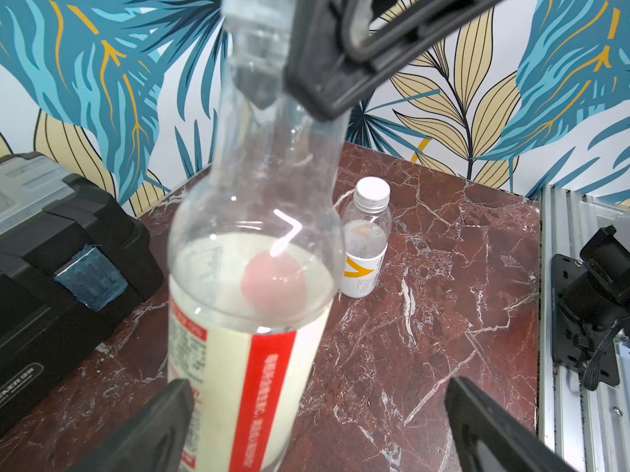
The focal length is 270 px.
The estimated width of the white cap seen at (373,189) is 39 mm.
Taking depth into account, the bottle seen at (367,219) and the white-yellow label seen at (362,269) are 77 mm apart.
